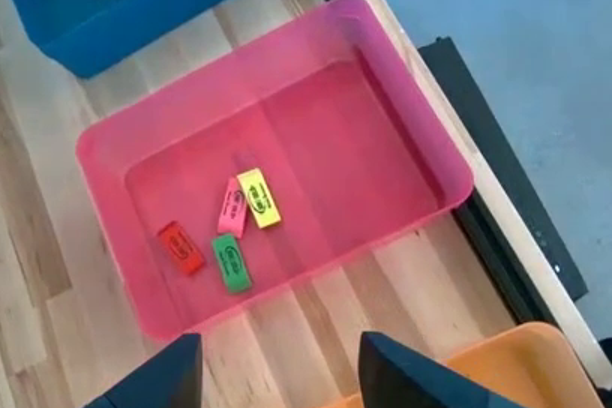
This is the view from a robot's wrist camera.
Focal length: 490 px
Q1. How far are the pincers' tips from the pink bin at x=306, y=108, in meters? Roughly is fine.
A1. 0.36

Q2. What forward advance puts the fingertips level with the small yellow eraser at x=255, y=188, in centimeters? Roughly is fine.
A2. 31

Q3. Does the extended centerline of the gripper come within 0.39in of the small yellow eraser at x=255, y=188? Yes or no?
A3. No

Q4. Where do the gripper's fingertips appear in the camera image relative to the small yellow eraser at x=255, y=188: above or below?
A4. Below

